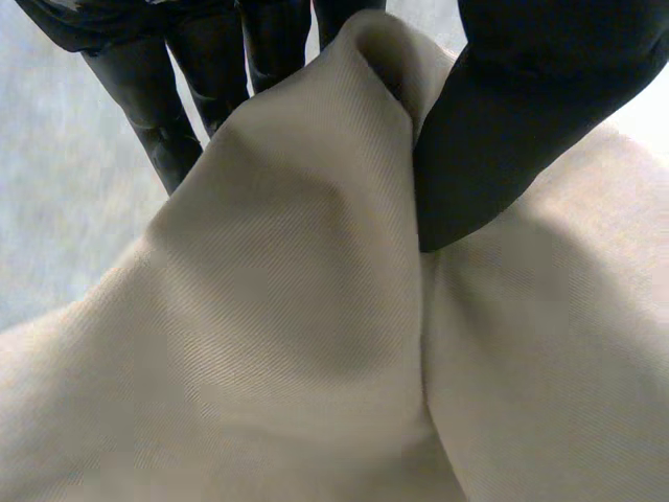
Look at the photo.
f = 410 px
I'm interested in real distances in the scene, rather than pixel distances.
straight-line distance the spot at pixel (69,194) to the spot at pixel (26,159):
0.057m.
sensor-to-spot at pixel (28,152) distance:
0.477m.
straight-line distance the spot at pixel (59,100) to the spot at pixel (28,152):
0.070m.
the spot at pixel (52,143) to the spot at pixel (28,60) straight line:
0.091m.
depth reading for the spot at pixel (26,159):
0.477m.
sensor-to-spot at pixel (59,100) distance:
0.474m.
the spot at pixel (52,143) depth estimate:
0.481m.
